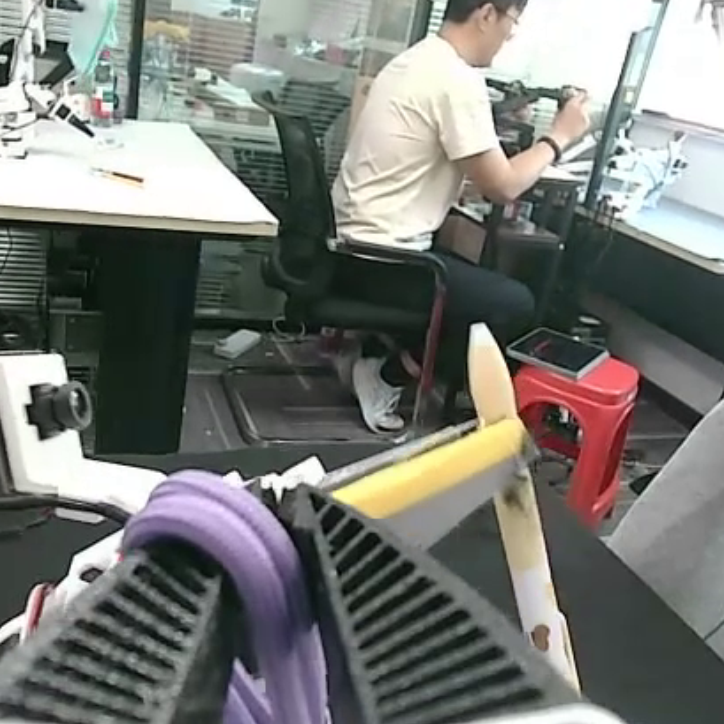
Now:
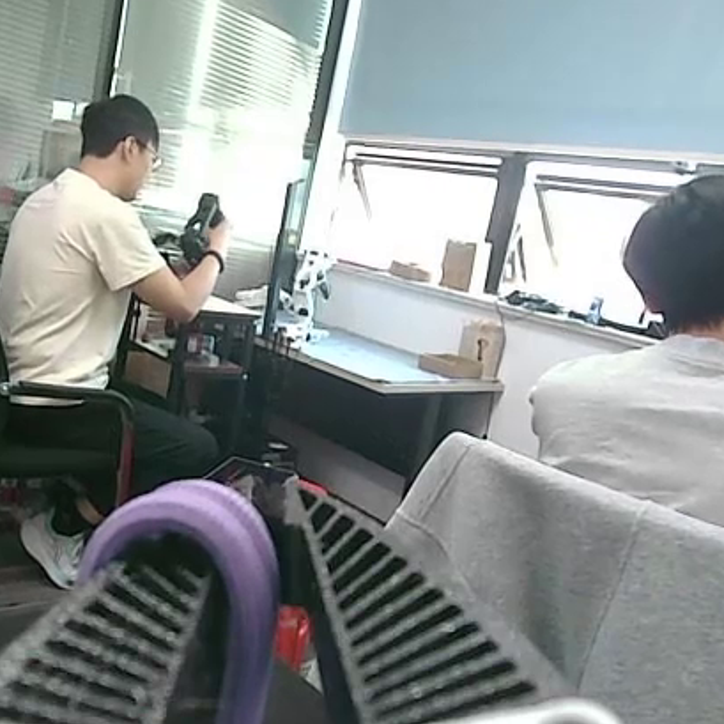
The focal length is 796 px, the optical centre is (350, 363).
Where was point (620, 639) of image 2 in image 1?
out of view
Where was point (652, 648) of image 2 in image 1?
out of view
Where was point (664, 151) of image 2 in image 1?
out of view
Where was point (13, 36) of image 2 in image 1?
out of view
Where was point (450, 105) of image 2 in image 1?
out of view
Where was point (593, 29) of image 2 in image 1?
out of view
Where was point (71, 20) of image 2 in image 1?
out of view
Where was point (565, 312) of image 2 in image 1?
out of view
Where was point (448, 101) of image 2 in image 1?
out of view
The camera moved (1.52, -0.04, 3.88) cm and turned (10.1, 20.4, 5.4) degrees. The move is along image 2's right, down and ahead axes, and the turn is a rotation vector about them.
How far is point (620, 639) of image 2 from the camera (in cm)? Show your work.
Match in image 1: out of view, so can't triangulate
Estimated depth: about 67.5 cm
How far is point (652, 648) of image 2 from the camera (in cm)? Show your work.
Match in image 1: out of view, so can't triangulate
Estimated depth: about 66.3 cm
